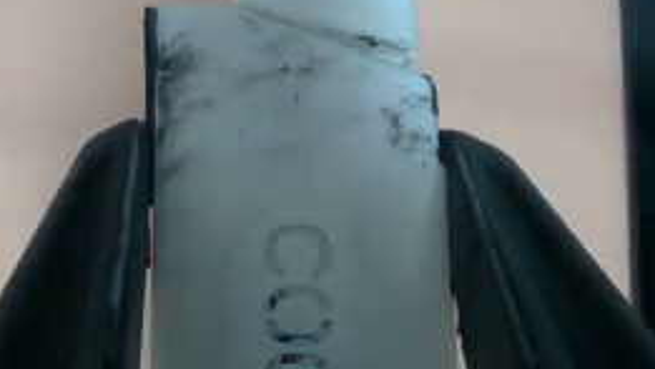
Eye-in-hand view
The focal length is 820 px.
Which one is closer up, pixel x=6, y=202 or pixel x=523, y=18?
The nearer to the camera, of pixel x=6, y=202 and pixel x=523, y=18, is pixel x=6, y=202.
how far apart pixel x=390, y=48 and pixel x=6, y=202
In the real scene, pixel x=390, y=48 and pixel x=6, y=202 are separated by 267 mm, point to point.
Which of pixel x=505, y=36 and pixel x=171, y=86 is the camera farther from?
Between pixel x=171, y=86 and pixel x=505, y=36, the one that lies farther from the camera is pixel x=505, y=36.
I want to know how far pixel x=63, y=61 is from the camera.
Measured from the camera, pixel x=63, y=61 is 384 mm away.
Can you tell how far pixel x=390, y=48 is from the camera?
Judging by eye, pixel x=390, y=48 is 127 mm from the camera.
What's the z-distance of pixel x=415, y=101 from the camera?
The distance from the camera to pixel x=415, y=101 is 126 mm.
